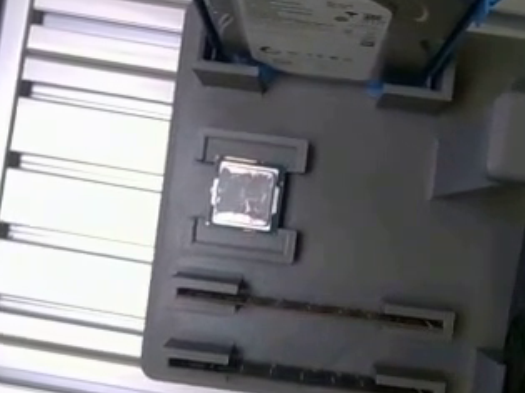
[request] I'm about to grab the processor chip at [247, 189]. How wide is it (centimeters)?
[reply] approximately 3.6 centimeters
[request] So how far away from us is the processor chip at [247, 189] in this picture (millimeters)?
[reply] approximately 339 millimeters
